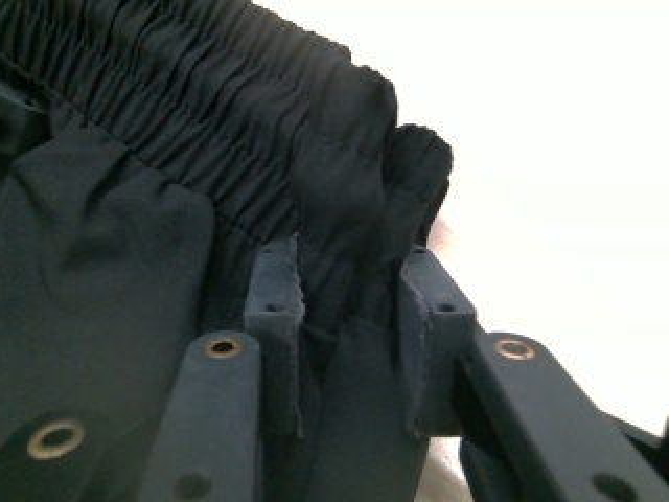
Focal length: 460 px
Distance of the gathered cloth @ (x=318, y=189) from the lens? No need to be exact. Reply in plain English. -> Looks like 9 centimetres.
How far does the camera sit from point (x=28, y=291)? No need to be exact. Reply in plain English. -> It's 12 centimetres away.
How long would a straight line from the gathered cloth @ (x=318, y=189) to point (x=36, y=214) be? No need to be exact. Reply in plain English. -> Best guess: 10 centimetres.
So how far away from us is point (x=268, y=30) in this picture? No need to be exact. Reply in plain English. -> Close to 13 centimetres.
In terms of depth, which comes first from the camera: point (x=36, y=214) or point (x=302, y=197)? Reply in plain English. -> Pretty sure it's point (x=302, y=197).
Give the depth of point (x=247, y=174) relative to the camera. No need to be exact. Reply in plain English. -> Roughly 13 centimetres.
